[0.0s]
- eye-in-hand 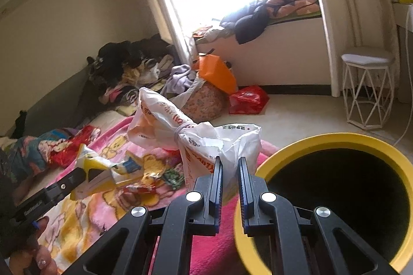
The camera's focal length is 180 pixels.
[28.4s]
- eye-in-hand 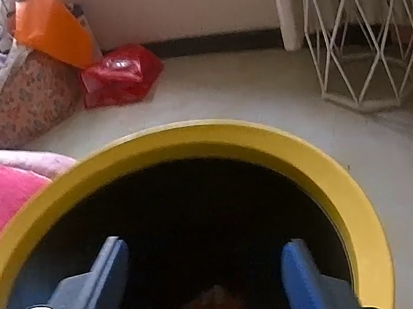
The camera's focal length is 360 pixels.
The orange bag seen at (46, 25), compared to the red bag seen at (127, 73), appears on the left side in the image.
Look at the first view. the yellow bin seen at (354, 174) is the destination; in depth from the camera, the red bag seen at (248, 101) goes closer
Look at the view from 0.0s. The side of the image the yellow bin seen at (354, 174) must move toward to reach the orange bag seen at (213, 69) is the left.
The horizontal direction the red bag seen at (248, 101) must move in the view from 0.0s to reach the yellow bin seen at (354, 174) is right.
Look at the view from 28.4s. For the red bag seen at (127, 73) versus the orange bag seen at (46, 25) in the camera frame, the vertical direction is down.
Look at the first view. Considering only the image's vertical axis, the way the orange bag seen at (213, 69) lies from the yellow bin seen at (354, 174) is up.
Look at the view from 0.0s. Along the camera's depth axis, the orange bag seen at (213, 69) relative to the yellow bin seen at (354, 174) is farther.
